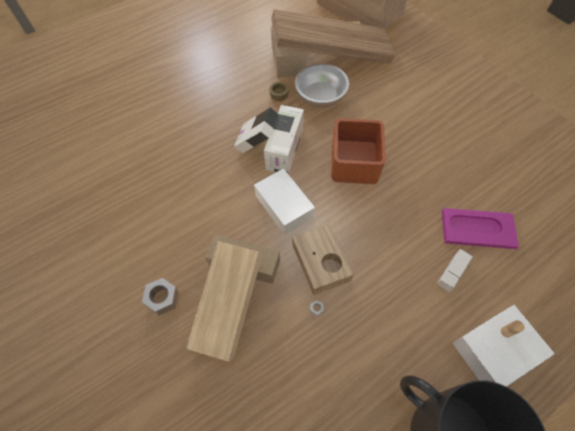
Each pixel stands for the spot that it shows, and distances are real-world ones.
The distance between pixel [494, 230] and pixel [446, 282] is 12.1 centimeters.
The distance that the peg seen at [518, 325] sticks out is 3.0 centimeters.
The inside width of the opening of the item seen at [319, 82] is 8.2 centimeters.
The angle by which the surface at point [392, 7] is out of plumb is 0°.
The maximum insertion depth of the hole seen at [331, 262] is 2.2 centimeters.
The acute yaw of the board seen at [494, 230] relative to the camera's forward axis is 83°.
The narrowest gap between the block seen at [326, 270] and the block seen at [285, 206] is 1.8 centimeters.
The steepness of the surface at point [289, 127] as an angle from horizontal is 0°.
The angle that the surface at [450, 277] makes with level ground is 1°.
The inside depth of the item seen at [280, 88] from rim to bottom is 1.1 centimeters.
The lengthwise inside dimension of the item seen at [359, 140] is 7.2 centimeters.
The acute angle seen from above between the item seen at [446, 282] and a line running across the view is 52°.
